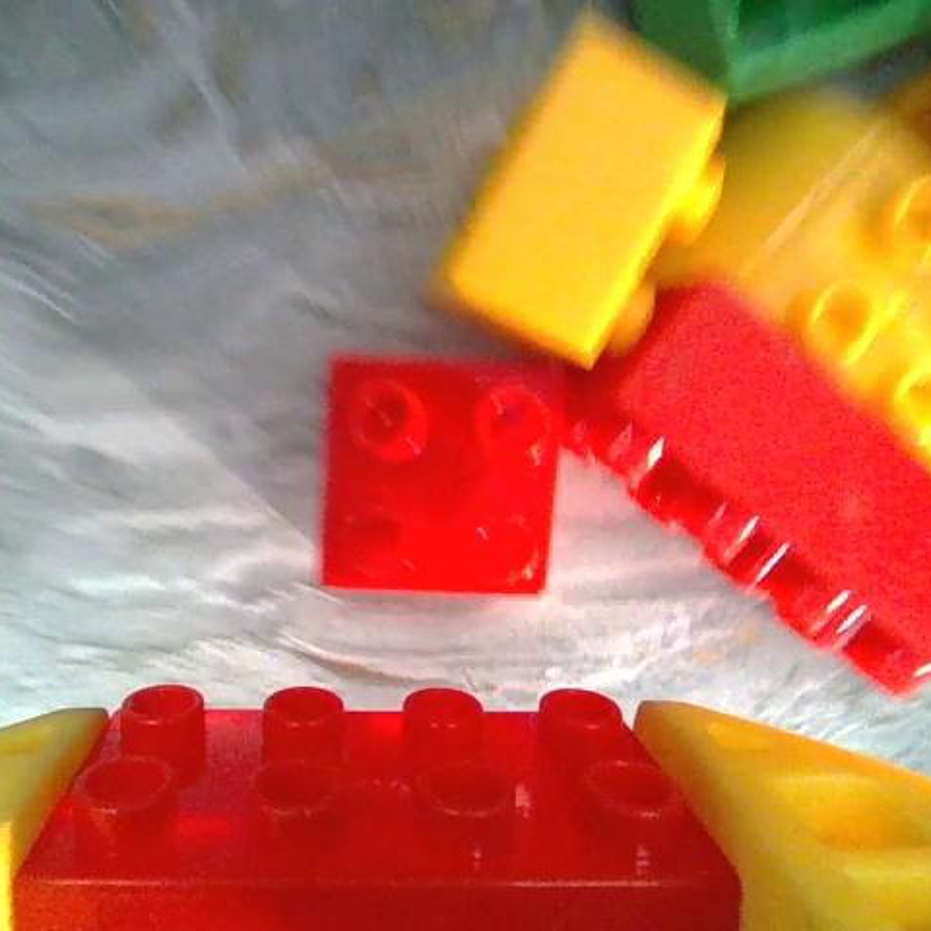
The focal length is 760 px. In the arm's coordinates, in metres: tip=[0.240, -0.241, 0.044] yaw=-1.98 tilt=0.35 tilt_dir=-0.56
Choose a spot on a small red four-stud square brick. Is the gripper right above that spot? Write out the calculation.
Small red four-stud square brick: at (437, 476)
Spot straight below the gripper: (371, 752)
Gap right in the picture ≈ 0.009 m
Gap up in the picture ≈ 0.033 m
Picture right, in the arm's axes = (cos(yaw), sin(yaw)) = (cos(-1.98), sin(-1.98)) = (-0.398, -0.917)
Picture up, in the arm's axes = (-sin(yaw), cos(yaw)) = (0.917, -0.398)
Move = gap right · picture right + gap up · picture up = 0.009 · (-0.398, -0.917) + 0.033 · (0.917, -0.398) = (0.027, -0.021) m
Goal = tip + move = (0.240, -0.241) + (0.027, -0.021) = (0.267, -0.262) m
Distance to move = √(0.027² + (-0.021)²) = 0.034 m
Lined up (within 0.02 m)? 0.034 ≥ 0.02, so no
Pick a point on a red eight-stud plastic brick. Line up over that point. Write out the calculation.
Red eight-stud plastic brick: at (390, 881)
Spot straight below the gripper: (371, 752)
Gap right in the picture ≈ 0.000 m
Gap up in the picture ≈ 0.005 m, ignoring height (the point only appears below the landing spot because of the viewpoint)
Picture right, in the arm's axes = (cos(yaw), sin(yaw)) = (cos(-1.98), sin(-1.98)) = (-0.398, -0.917)
Picture up, in the arm's axes = (-sin(yaw), cos(yaw)) = (0.917, -0.398)
Move = gap right · picture right + gap up · picture up = 0.000 · (-0.398, -0.917) + 0.005 · (0.917, -0.398) = (0.005, -0.002) m
Goal = tip + move = (0.240, -0.241) + (0.005, -0.002) = (0.245, -0.243) m
Distance to move = √(0.005² + (-0.002)²) = 0.005 m
Lined up before moving (within 0.02 m)? 0.005 < 0.02, so yes
